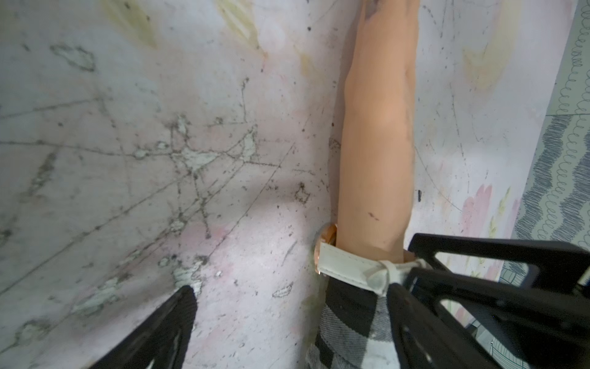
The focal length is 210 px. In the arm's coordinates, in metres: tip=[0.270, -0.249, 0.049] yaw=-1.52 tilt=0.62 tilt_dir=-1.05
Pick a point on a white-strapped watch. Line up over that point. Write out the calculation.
White-strapped watch: at (369, 274)
Going straight down, the gripper lands at: (259, 259)
Gap right in the picture ≈ 0.044 m
Gap up in the picture ≈ -0.001 m
Picture right, in the arm's axes = (cos(yaw), sin(yaw)) = (cos(-1.52), sin(-1.52)) = (0.051, -0.999)
Picture up, in the arm's axes = (-sin(yaw), cos(yaw)) = (0.999, 0.051)
Move = gap right · picture right + gap up · picture up = 0.044 · (0.051, -0.999) + (-0.001) · (0.999, 0.051) = (0.001, -0.044) m
Target = tip + move = (0.270, -0.249) + (0.001, -0.044) = (0.271, -0.293) m
Distance to move = √(0.001² + (-0.044)²) = 0.044 m
Lined up to begin with (within 0.02 m)? 0.044 ≥ 0.02, so no
